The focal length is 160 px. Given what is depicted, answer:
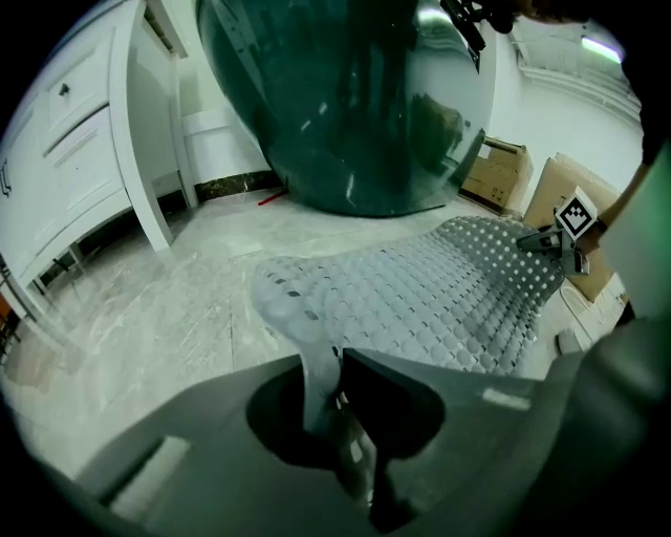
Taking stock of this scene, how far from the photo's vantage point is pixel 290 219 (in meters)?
0.427

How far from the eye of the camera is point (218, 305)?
198 mm

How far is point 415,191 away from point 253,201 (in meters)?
0.591

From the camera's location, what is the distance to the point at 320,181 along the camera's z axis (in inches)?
14.67

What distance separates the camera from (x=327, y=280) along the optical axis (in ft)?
0.803

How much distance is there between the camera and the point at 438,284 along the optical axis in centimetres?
25.1

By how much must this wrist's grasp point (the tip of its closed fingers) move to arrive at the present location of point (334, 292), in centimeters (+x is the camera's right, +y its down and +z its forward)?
(-1.2, -2.1, 12.0)

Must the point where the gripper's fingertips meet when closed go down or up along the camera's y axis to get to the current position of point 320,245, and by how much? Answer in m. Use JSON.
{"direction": "up", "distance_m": 0.104}

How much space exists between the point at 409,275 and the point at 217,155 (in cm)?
88.6

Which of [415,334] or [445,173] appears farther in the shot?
[445,173]

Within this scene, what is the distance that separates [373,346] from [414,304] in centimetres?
9.3

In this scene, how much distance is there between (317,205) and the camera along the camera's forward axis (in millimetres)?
449

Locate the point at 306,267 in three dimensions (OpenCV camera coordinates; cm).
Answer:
(-5.1, -0.3, 26.0)

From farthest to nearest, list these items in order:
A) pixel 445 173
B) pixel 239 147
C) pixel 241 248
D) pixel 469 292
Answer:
pixel 239 147 → pixel 445 173 → pixel 241 248 → pixel 469 292

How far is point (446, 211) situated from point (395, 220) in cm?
38.7

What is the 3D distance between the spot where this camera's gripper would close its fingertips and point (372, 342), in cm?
7.8

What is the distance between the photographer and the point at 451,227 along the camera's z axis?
38.8cm

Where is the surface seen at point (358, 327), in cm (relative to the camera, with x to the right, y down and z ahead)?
(2.5, 7.1, 18.8)

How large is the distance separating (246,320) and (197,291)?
0.401 ft

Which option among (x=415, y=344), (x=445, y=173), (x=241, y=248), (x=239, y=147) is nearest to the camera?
(x=415, y=344)

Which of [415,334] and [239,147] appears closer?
[415,334]

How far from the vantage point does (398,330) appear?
0.184 meters

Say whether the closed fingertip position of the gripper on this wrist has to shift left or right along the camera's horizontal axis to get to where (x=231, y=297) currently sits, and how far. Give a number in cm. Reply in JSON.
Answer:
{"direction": "left", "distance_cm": 16.9}

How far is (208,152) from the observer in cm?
49.0

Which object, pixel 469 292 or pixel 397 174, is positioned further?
pixel 397 174

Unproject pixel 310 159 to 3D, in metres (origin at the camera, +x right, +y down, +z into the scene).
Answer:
(-0.062, -0.259, 0.326)

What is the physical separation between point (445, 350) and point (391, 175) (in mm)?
385
